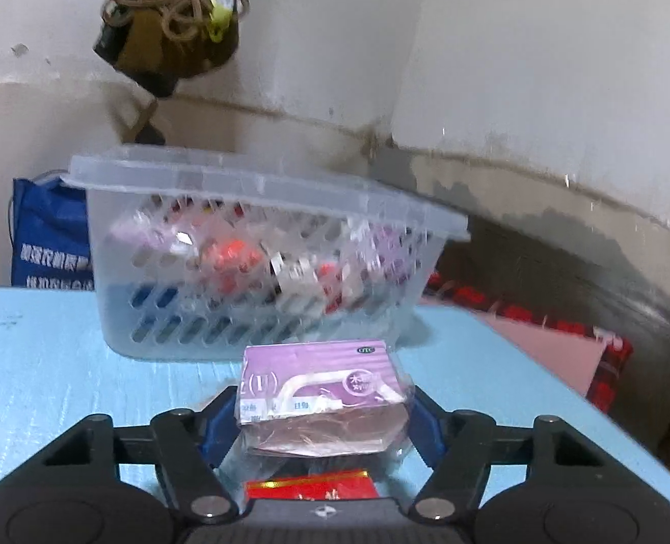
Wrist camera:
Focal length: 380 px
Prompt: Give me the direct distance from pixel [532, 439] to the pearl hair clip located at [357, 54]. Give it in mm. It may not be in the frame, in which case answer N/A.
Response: N/A

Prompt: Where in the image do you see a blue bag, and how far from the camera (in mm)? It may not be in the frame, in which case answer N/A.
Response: [49, 242], 576 millimeters

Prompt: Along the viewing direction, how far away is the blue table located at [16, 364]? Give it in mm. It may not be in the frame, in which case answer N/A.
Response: Around 175 millimeters

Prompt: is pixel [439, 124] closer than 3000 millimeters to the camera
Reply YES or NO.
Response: YES

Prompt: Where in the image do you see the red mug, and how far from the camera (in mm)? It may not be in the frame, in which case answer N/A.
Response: N/A

